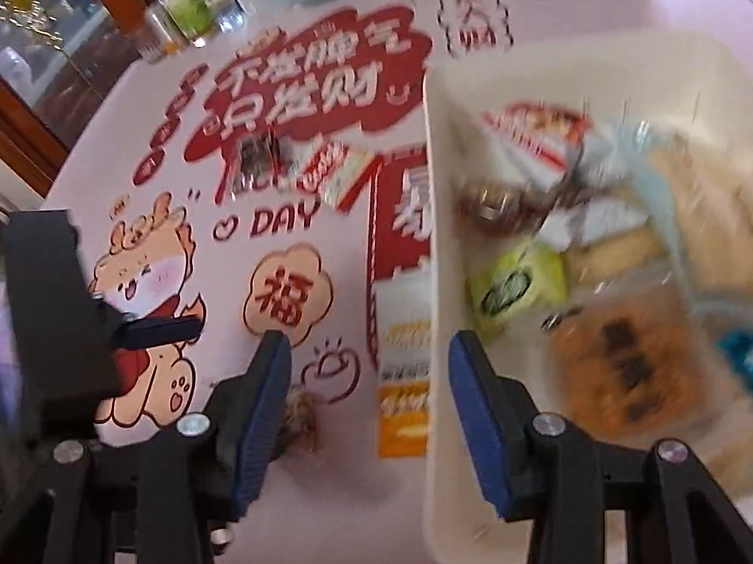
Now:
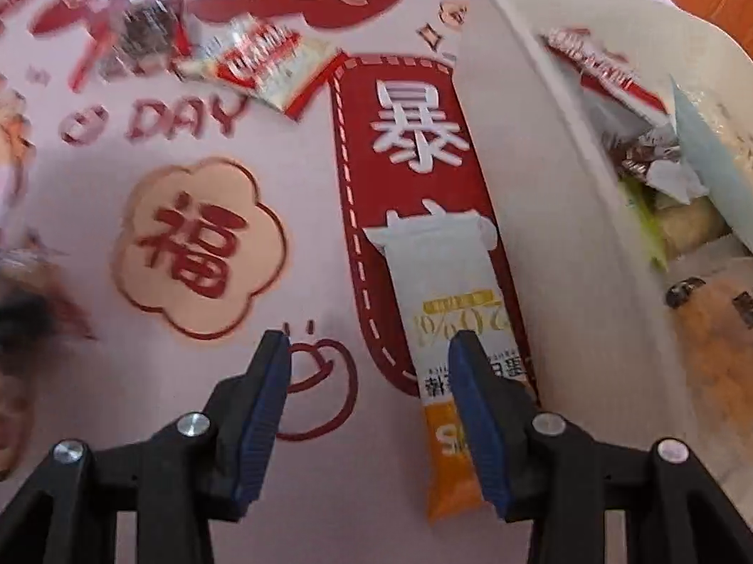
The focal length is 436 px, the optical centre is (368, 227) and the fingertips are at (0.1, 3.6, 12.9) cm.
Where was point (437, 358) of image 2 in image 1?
[391, 361]
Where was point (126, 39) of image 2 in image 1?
[243, 166]
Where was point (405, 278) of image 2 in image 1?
[383, 313]
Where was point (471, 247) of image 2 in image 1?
[427, 291]
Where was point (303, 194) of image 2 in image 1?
[346, 261]
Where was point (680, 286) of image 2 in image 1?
[556, 316]
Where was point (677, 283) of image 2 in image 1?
[557, 314]
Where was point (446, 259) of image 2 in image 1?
[407, 301]
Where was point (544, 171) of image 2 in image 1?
[451, 241]
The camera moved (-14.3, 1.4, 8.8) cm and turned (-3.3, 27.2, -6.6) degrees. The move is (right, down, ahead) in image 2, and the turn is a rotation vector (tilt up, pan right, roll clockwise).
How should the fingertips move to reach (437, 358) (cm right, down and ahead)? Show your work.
In image 1: (391, 361)
Lens distortion: small
With the camera's turn undone = (391, 361) rotated by (3.3, -27.2, 6.6) degrees = (158, 335)
Disparity in x = 158 - 437 = -279 px
Pixels from centre = 158 - 368 = -210 px
Depth = (focal length · move right - pixels from centre · move ahead) / disparity = (436 · (-14.3) - (-210) · 8.8) / (-279) = (-6234.8 - (-1848)) / (-279) = -4386.8 / (-279) = 15.7 cm
Right of the camera ≈ 2.6 cm
Down from the camera ≈ 4.9 cm
Offset = (right, down, depth) - fingertips = (2.6, 4.9, 15.7) - (0.1, 3.6, 12.9) = (2.5, 1.3, 2.8) cm
Is that point where the fingertips would close? no
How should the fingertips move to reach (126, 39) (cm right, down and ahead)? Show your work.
In image 1: (243, 166)
Lens distortion: too large to triangulate
Depth ≈ 23.4 cm
Right of the camera ≈ -15.9 cm
Down from the camera ≈ -12.3 cm
Offset = (right, down, depth) - fingertips = (-15.9, -12.3, 23.4) - (0.1, 3.6, 12.9) = (-16.0, -15.9, 10.5) cm
Is that point where the fingertips would close? no
